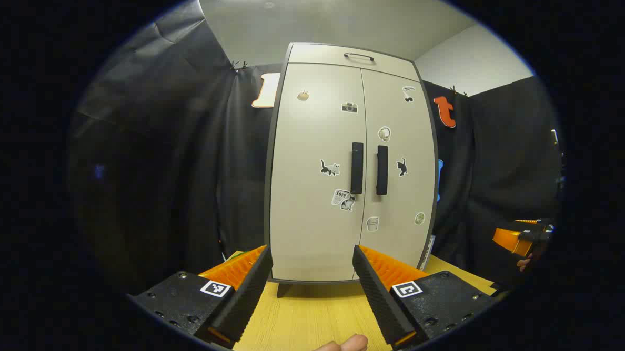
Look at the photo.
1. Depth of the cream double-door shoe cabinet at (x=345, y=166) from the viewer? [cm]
Roughly 41.8 cm.
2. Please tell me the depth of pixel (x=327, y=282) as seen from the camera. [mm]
410 mm, roughly.
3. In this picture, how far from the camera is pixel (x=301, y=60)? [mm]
The depth is 430 mm.
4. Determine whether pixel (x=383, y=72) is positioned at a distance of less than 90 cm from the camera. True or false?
True.
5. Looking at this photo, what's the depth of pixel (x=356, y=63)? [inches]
Approximately 17.2 in.
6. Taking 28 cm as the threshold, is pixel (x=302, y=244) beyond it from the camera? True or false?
True.
